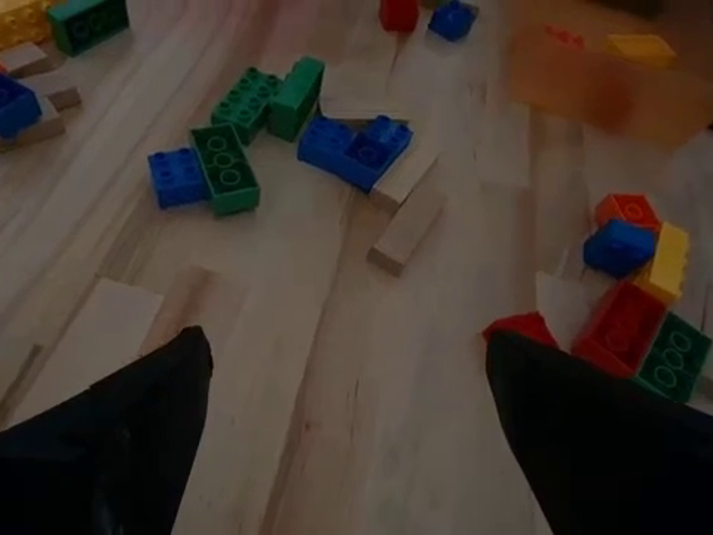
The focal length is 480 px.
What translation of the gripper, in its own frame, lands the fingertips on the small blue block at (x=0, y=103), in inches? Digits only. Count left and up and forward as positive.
(8, 2, 9)
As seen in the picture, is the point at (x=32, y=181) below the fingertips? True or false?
False.
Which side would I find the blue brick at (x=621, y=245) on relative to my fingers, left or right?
right
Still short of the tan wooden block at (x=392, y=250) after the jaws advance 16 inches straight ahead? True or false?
False.
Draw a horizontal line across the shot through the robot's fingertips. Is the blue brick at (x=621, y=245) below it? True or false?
False.
